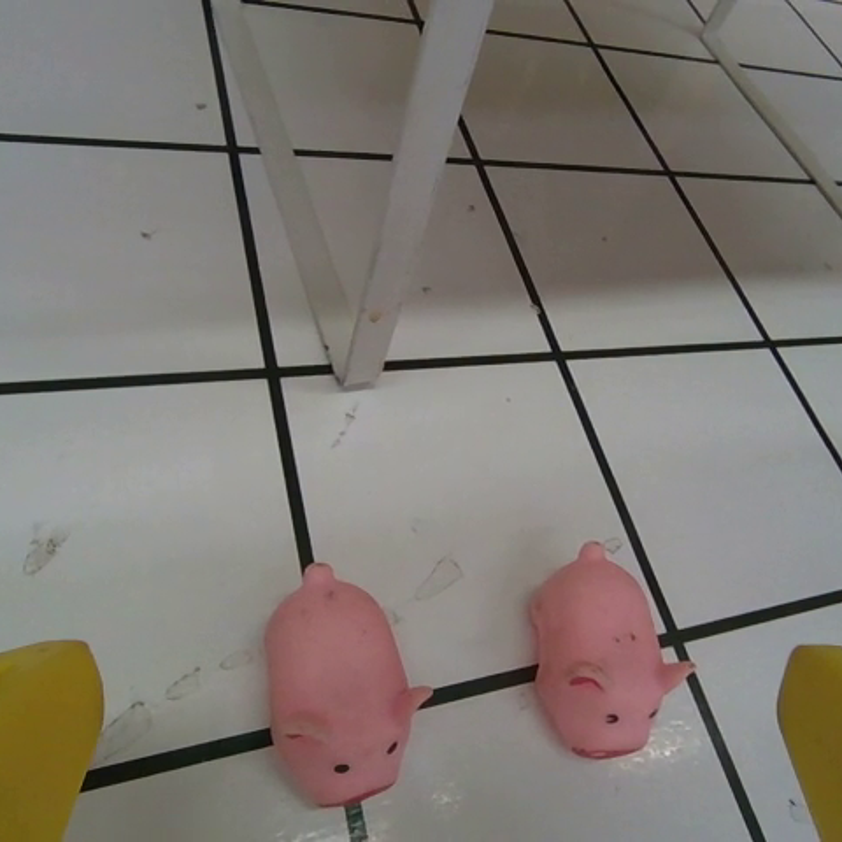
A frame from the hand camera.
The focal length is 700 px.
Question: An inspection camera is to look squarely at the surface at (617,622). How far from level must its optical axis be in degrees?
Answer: approximately 88°

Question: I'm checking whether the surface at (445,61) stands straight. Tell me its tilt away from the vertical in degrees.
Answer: approximately 2°

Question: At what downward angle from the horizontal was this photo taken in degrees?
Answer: approximately 55°

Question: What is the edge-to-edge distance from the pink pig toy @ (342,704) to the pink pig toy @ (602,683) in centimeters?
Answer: approximately 3.4 cm

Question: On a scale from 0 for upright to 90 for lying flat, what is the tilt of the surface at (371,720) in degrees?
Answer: approximately 80°

